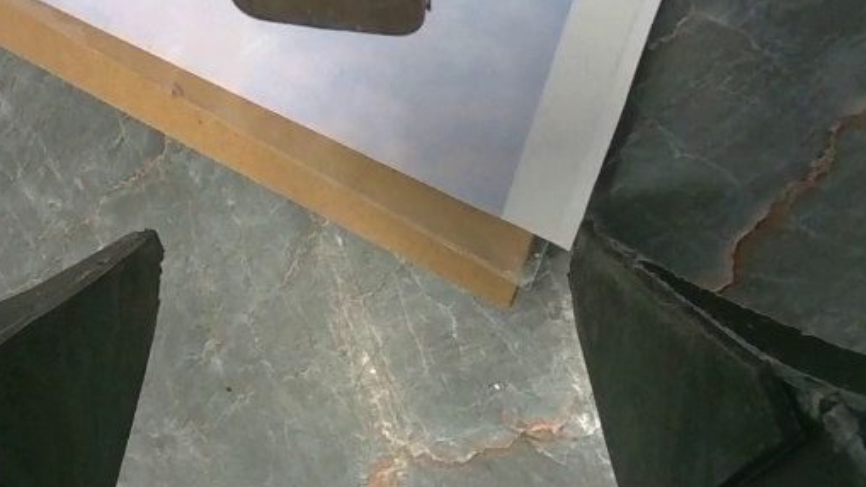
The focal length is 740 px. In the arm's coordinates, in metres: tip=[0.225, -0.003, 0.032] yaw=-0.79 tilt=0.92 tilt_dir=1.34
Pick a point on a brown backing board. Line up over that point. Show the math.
Brown backing board: pixel (216, 126)
Going straight down, the gripper lands at: (424, 223)
Offset right in the image ≈ -0.067 m
Offset up in the image ≈ 0.019 m
Image right, in the arm's axes = (cos(yaw), sin(yaw)) = (cos(-0.79), sin(-0.79)) = (0.704, -0.710)
Image up, in the arm's axes = (-sin(yaw), cos(yaw)) = (0.710, 0.704)
Move = offset right × image right + offset up × image up = -0.067 × (0.704, -0.710) + 0.019 × (0.710, 0.704) = (-0.034, 0.061) m
Goal = tip + move = (0.225, -0.003) + (-0.034, 0.061) = (0.191, 0.058) m
Length of the move = √((-0.034)² + 0.061²) = 0.070 m
Lined up to begin with (within 0.02 m)? 0.070 ≥ 0.02, so no
